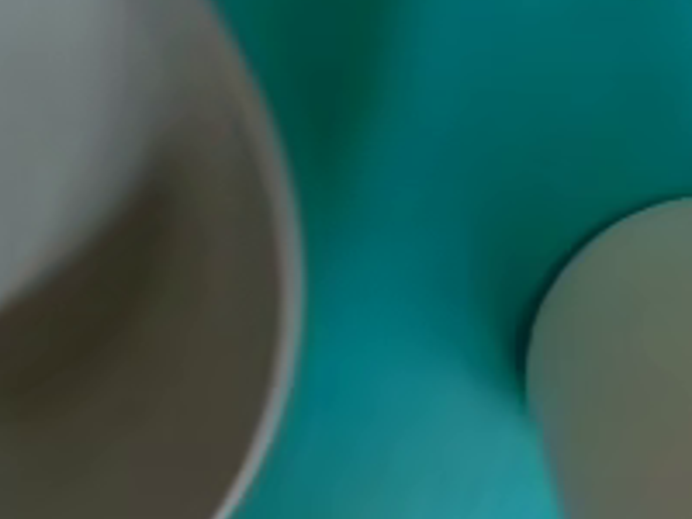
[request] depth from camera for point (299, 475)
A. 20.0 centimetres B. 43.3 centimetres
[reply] A
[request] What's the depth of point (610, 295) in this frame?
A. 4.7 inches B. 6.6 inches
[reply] B
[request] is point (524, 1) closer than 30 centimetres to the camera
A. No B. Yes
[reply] B
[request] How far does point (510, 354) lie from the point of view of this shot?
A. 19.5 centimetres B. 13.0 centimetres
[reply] A
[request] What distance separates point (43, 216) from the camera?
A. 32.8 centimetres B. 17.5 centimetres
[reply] B
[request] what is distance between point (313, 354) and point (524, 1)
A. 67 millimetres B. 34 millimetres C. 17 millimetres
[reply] A
